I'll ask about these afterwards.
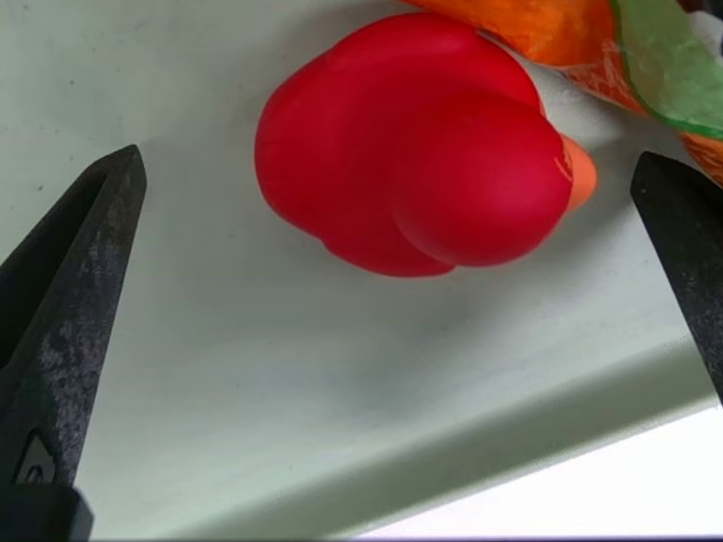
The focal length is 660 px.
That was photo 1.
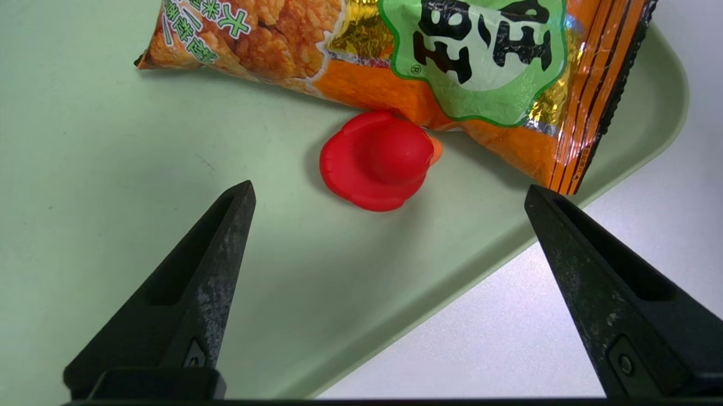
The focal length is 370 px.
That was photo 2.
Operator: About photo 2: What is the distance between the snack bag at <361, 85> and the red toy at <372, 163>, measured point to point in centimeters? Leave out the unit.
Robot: 3.3
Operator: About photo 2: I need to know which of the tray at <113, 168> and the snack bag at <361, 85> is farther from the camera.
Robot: tray
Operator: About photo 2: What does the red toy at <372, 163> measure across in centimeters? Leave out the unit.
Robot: 4.5
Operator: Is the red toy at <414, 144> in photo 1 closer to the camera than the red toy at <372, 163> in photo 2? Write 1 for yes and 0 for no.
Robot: 1
